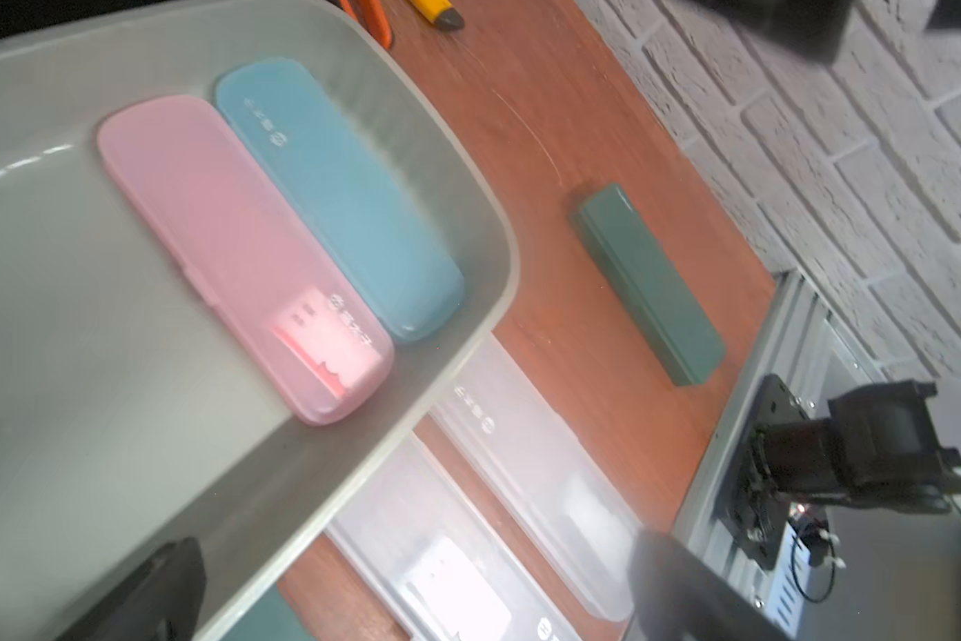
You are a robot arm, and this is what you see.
Determine the length of the pink case at pixel (180, 163). Use centimeters.

~21.8 cm

Teleop here, how wide is the pink case at pixel (180, 163) so I can set the jaws, in centimeters?

~7.4 cm

Compare the frosted blue pencil case at pixel (341, 189) with the pink case at pixel (180, 163): which one is closer to the camera?

The pink case

